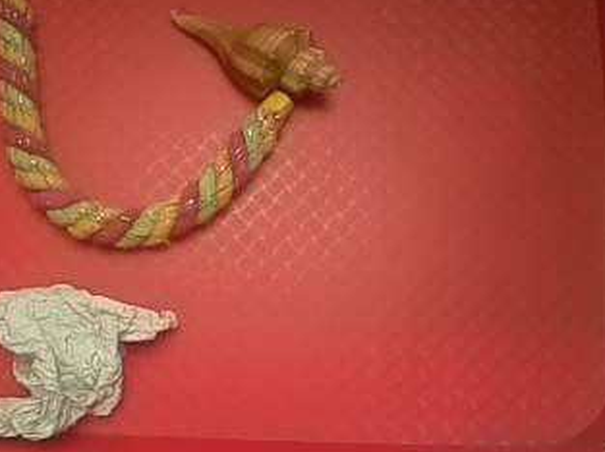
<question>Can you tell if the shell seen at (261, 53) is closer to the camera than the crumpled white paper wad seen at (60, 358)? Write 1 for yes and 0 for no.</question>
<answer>0</answer>
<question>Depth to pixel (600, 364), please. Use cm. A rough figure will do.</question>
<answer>30 centimeters</answer>
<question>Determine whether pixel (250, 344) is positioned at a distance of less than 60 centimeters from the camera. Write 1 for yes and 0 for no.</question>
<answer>1</answer>
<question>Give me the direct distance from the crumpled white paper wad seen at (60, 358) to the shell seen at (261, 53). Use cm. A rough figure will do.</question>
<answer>16 centimeters</answer>
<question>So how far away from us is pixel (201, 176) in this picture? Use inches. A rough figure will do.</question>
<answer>11 inches</answer>
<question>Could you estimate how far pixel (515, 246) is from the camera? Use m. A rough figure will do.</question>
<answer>0.31 meters</answer>
